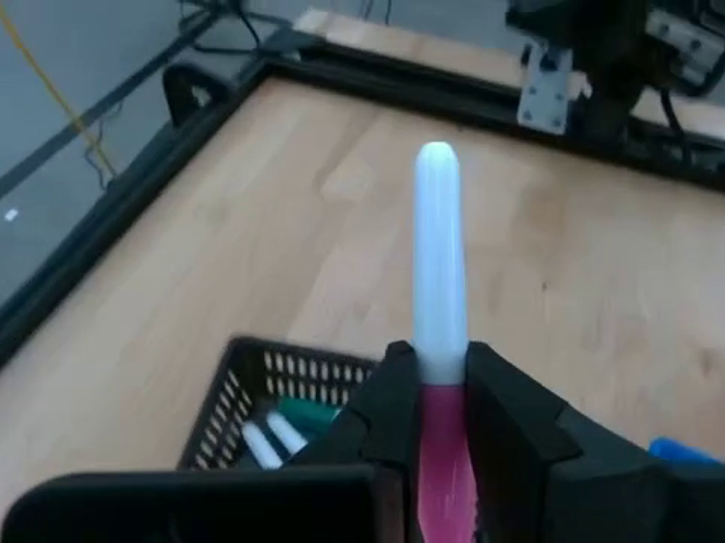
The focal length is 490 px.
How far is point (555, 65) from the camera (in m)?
0.577
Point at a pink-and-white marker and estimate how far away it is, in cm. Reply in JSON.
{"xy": [440, 340], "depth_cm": 10.2}
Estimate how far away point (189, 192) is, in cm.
44.1
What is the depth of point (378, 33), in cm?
65.9
